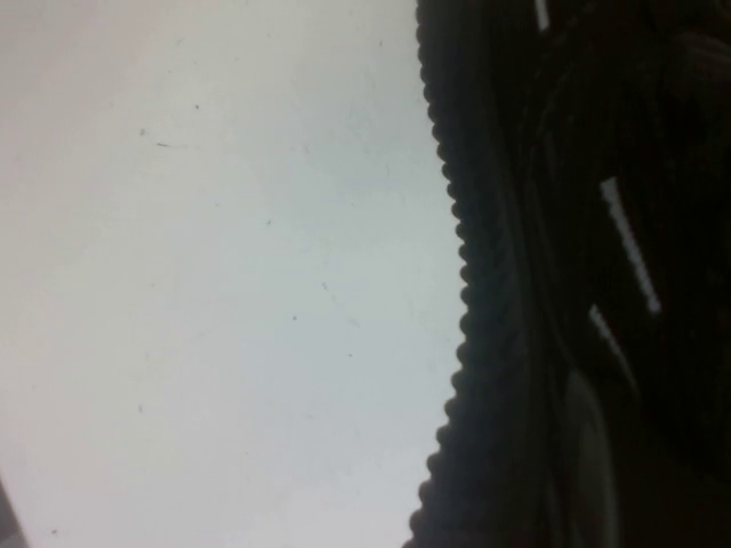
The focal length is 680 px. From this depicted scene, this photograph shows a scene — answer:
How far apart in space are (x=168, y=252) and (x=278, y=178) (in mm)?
72

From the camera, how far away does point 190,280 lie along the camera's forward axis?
0.366m

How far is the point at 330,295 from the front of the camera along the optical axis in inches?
15.10

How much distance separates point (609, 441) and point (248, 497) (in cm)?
30.3

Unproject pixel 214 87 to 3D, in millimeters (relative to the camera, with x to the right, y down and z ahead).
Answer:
(-77, -106, 374)

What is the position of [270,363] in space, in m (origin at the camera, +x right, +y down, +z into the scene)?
(-0.047, 0.045, 0.373)

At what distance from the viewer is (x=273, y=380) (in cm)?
37.3

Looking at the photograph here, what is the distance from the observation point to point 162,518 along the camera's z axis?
14.03 inches

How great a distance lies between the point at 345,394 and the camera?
1.255 feet

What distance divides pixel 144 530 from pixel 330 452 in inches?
4.04

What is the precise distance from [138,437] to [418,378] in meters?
0.154

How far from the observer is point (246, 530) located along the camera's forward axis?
36.5 centimetres

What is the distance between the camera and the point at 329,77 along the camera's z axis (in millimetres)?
390

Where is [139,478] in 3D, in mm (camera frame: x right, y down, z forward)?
(-111, 101, 355)

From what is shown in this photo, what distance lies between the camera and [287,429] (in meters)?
0.374

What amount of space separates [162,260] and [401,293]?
0.133 m

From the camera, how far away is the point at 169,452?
35.9cm
